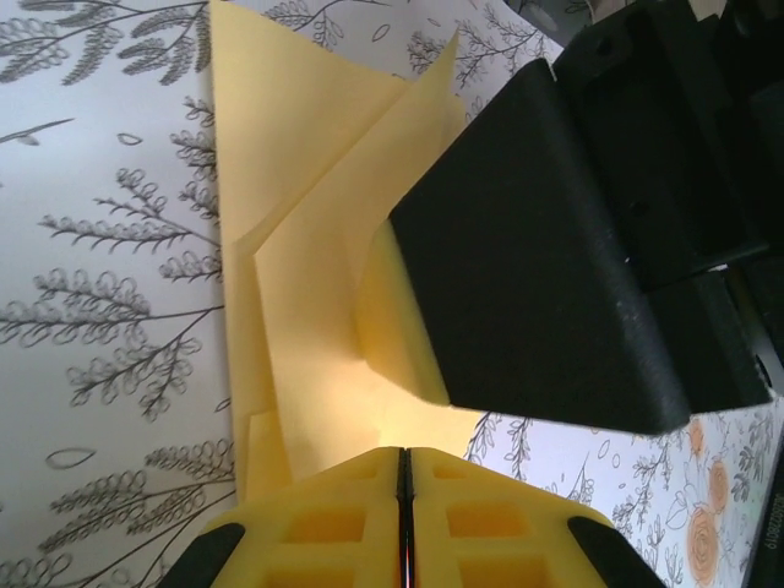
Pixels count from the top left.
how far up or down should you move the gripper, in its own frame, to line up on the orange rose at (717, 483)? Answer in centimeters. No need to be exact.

Down: 14 cm.

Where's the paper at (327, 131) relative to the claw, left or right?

Left.

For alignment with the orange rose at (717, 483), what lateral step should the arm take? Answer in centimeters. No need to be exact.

Right: 18 cm.

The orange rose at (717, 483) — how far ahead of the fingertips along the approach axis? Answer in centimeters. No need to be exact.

13 cm.

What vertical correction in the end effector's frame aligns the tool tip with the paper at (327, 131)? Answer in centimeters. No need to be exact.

Up: 5 cm.

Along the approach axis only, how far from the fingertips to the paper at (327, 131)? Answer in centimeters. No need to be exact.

7 cm.

